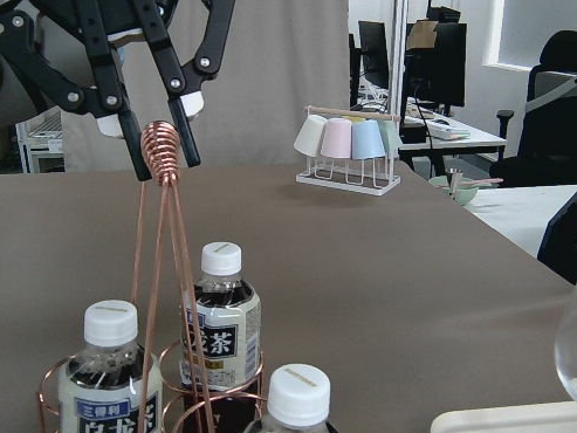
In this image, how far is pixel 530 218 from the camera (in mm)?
1382

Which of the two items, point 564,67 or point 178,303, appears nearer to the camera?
point 178,303

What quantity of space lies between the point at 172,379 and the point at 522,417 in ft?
1.220

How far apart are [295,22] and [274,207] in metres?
1.034

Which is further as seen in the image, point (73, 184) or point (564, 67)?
point (564, 67)

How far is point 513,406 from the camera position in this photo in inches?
21.78

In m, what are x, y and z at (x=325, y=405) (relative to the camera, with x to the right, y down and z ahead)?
(0.019, 0.098, 0.283)

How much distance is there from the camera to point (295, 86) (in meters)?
2.007

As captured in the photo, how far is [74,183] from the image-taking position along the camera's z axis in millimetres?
1331

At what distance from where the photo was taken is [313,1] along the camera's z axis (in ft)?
6.300

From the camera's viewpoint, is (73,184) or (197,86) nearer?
(197,86)

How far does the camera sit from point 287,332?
27.73 inches

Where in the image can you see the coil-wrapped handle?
[159,146]

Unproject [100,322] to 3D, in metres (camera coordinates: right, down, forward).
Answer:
(-0.117, 0.066, 0.340)

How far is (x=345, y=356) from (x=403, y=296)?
17.6 centimetres

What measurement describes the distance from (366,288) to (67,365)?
0.535 metres

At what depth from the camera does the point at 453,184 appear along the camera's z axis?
139.3 centimetres

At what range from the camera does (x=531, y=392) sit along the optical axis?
1.935ft
